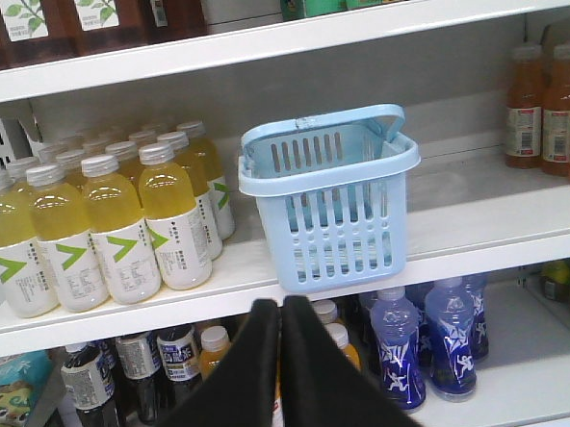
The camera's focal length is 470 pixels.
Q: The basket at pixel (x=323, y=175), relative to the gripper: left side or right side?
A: right
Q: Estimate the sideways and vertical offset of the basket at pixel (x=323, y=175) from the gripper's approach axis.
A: right: 2.0 inches / down: 2.7 inches
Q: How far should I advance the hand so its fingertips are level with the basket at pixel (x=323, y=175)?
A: 13.9 inches
